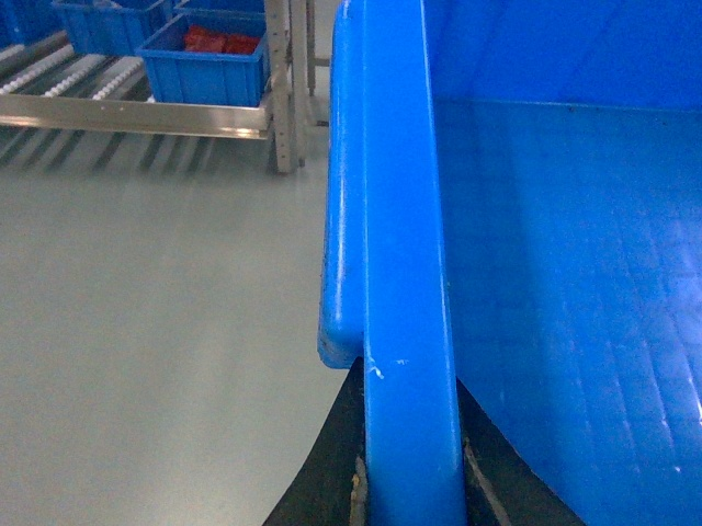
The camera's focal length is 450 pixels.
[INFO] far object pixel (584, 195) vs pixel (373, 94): pixel (584, 195)
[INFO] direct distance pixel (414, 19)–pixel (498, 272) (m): 0.18
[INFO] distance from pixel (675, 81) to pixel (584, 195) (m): 0.11
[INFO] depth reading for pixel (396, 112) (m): 0.09
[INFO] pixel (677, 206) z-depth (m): 0.29
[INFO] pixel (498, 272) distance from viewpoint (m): 0.26
